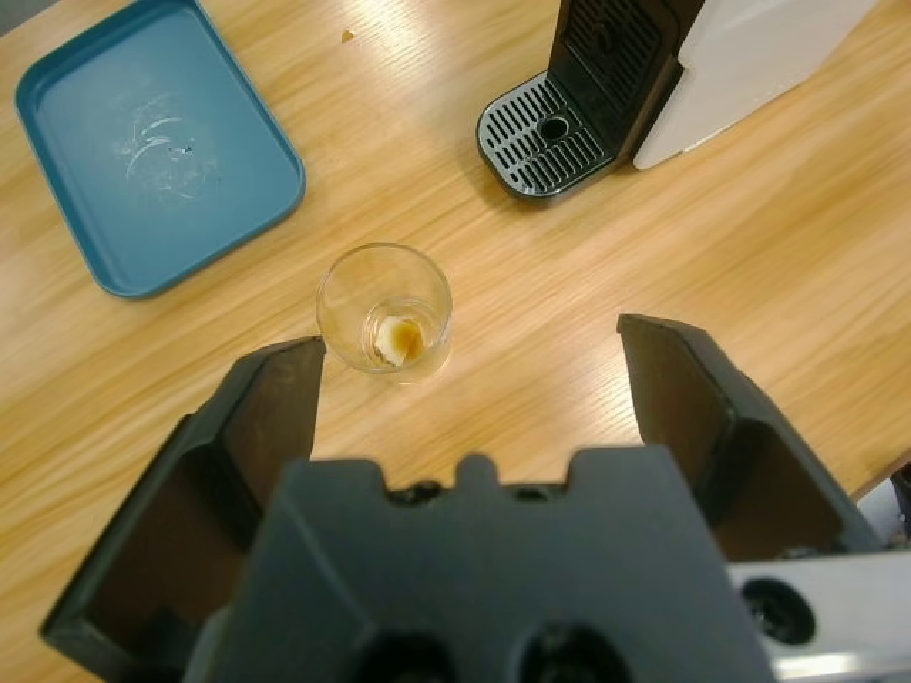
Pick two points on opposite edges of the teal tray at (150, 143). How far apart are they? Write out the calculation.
True span ~ 17.2 cm
Opposite edges: (56, 201), (251, 84)
Span in the image = sqrt((251 - 56)**2 + (201 - 84)**2) = 227 px
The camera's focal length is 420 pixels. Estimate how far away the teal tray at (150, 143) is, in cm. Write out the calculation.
Distance = focal length * true span / span in the image = 420 * 17.2 / 227 = 31.8 cm
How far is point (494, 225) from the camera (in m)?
0.311
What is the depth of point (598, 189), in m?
0.315
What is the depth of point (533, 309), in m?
0.302
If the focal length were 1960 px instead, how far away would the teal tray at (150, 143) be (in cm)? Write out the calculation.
Distance = focal length * true span / span in the image = 1960 * 17.2 / 227 = 148.5 cm
